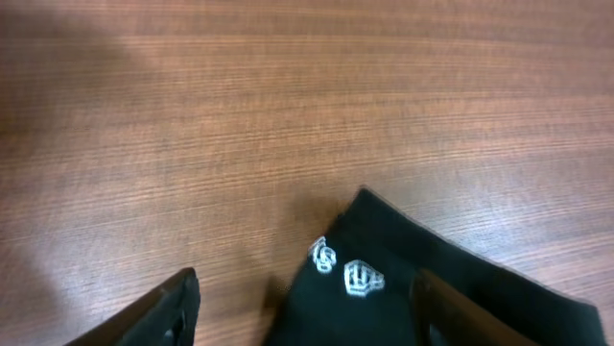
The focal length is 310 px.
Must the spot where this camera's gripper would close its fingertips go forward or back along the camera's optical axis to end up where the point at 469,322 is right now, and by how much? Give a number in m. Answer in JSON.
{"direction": "back", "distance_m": 0.031}

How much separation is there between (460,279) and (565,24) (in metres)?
0.219

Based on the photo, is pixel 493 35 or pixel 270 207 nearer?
pixel 270 207

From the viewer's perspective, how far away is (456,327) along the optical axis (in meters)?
0.069

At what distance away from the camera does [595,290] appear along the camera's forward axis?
17.7 cm

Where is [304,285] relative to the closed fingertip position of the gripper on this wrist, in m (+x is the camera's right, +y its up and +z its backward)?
(-0.001, -0.017, -0.045)

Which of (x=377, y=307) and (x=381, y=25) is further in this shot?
(x=381, y=25)

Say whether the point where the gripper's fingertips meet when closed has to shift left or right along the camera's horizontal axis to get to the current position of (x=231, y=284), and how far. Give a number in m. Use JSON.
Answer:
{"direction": "left", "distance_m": 0.032}

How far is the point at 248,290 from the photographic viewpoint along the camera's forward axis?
0.135 m

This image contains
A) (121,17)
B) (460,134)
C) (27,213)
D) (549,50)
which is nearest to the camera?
(27,213)

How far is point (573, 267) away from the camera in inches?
7.00

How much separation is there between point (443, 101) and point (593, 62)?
5.60 inches

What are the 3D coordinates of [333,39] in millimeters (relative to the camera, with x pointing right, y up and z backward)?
(15, 78, -181)

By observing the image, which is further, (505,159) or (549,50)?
(549,50)

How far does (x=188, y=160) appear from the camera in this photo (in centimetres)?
14.4

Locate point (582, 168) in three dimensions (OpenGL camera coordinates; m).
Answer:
(0.178, 0.003, -0.200)

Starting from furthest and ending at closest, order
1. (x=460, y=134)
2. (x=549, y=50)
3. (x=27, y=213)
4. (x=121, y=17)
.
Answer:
(x=549, y=50) → (x=460, y=134) → (x=121, y=17) → (x=27, y=213)

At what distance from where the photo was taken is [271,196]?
0.487 feet

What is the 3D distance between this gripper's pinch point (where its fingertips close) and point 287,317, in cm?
5.0

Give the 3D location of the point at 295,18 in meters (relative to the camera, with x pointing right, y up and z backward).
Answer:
(-0.008, 0.089, -0.178)

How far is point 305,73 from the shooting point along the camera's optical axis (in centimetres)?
17.0

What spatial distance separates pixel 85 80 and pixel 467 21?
0.756 feet

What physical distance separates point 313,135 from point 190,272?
93 millimetres

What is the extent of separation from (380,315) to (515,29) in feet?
0.714

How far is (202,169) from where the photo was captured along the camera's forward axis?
0.144 metres

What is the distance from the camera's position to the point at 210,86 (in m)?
0.156

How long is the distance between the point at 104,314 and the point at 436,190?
16.5 centimetres
